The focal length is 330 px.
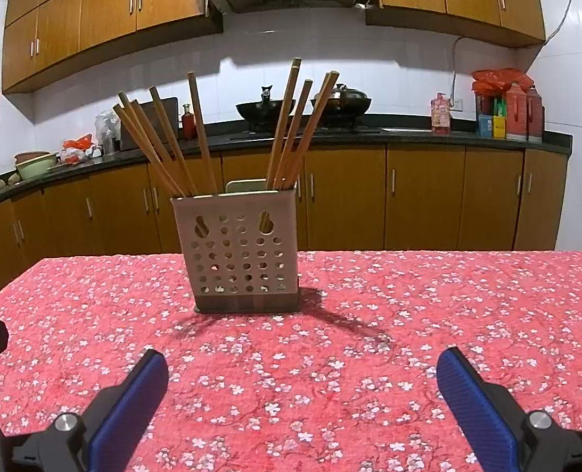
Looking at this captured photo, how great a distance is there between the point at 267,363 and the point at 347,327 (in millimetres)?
99

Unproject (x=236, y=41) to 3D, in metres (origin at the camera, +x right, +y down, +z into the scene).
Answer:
(-0.347, -1.226, 1.774)

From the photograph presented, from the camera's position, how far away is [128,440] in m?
0.07

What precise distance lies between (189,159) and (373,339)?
135.9 cm

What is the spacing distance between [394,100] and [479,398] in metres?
2.10

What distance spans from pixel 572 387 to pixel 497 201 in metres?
1.56

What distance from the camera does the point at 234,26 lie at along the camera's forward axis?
1.74 m

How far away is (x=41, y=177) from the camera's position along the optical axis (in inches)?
58.16

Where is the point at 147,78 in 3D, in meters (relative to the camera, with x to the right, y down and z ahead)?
(-0.954, -1.059, 1.846)

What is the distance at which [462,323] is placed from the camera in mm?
323

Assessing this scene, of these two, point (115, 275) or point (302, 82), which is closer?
point (115, 275)

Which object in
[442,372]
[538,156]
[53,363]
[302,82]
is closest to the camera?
[442,372]

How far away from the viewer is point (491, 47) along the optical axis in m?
1.68

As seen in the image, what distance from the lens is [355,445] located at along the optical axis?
197mm

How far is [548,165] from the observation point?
1.39 meters

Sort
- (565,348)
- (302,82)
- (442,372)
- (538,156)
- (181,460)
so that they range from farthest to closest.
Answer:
1. (302,82)
2. (538,156)
3. (565,348)
4. (181,460)
5. (442,372)

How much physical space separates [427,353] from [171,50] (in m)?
2.21

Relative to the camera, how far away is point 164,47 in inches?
69.90

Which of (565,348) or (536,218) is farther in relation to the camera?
(536,218)

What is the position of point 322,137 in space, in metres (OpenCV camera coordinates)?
(0.138, -0.446, 1.422)

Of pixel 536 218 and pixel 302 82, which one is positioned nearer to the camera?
pixel 536 218

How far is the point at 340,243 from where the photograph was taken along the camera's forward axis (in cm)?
159.5

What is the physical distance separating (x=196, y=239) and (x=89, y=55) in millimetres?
2056
